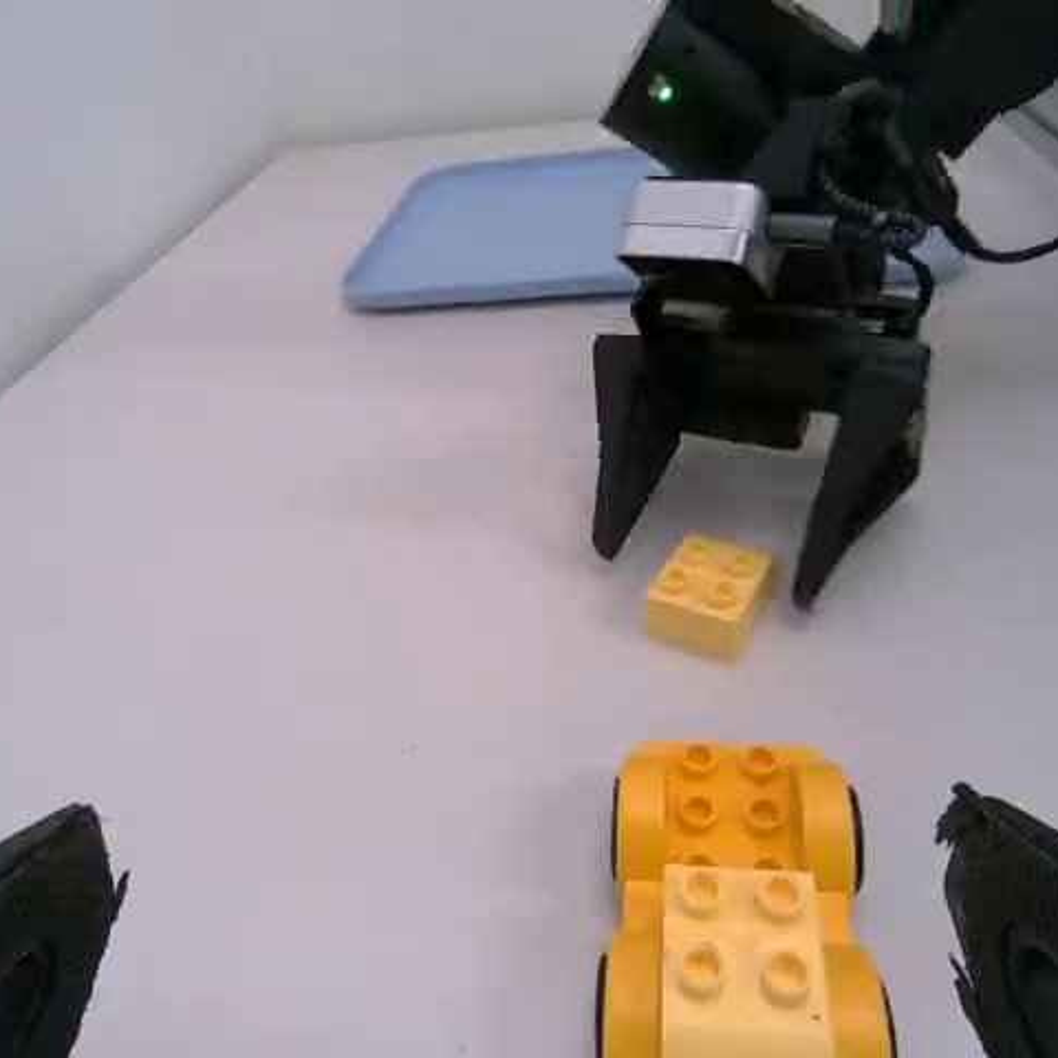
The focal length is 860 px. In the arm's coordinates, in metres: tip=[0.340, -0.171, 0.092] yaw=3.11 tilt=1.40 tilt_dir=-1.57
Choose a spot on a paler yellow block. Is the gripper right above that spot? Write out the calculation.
Paler yellow block: at (746, 973)
Spot straight below the gripper: below the image
Error right in the image ≈ 0.027 m
Error up in the image ≈ 0.029 m
Image right, in the arm's axes = (cos(yaw), sin(yaw)) = (cos(3.11), sin(3.11)) = (-1.000, 0.032)
Image up, in the arm's axes = (-sin(yaw), cos(yaw)) = (-0.032, -1.000)
Move = error right × image right + error up × image up = 0.027 × (-1.000, 0.032) + 0.029 × (-0.032, -1.000) = (-0.028, -0.028) m
New position = tip + move = (0.340, -0.171) + (-0.028, -0.028) = (0.312, -0.199) m
Distance to move = √((-0.028)² + (-0.028)²) = 0.040 m
Lined up (within 0.02 m)? 0.040 ≥ 0.02, so no
